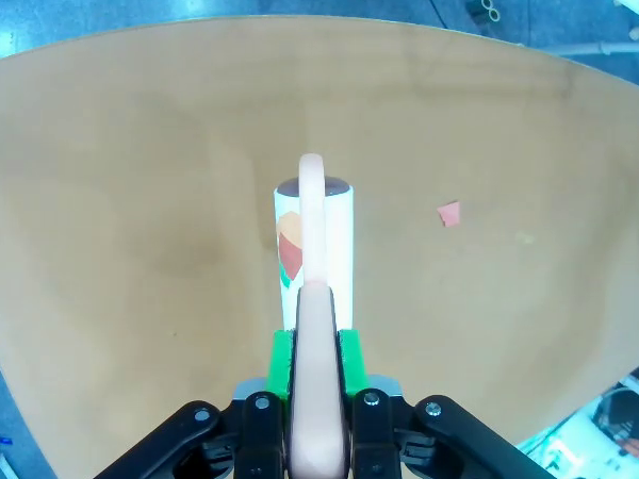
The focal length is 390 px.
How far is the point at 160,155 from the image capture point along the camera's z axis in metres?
0.27

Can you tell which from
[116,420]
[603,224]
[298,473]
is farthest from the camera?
[603,224]

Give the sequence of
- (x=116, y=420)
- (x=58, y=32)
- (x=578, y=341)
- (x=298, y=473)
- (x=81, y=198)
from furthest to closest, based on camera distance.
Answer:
(x=58, y=32), (x=578, y=341), (x=116, y=420), (x=81, y=198), (x=298, y=473)

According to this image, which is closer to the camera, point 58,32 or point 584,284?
point 584,284

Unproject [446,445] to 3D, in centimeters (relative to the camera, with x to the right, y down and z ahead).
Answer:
(3.5, 5.5, 9.0)

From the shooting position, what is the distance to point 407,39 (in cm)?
30.7

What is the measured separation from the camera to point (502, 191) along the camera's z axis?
0.38 metres

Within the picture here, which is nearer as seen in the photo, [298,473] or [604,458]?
[298,473]

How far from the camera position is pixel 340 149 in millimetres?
315

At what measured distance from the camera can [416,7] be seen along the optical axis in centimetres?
109.8

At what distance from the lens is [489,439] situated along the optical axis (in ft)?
0.28

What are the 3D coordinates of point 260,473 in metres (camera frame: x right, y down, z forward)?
(-0.014, 0.056, 0.080)

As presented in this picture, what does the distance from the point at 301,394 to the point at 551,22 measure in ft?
5.99

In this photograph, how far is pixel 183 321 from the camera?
0.31m

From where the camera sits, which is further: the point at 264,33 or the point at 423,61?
the point at 423,61

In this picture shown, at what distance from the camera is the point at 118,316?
11.48 inches

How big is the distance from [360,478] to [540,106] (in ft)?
1.42

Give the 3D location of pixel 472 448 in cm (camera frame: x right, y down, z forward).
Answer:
(4.0, 5.4, 8.4)

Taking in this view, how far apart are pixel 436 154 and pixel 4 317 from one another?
1.394 feet

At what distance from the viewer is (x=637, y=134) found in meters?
0.45

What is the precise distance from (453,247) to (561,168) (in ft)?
0.62

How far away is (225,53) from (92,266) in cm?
19.9

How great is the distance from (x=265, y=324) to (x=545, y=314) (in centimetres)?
37.9
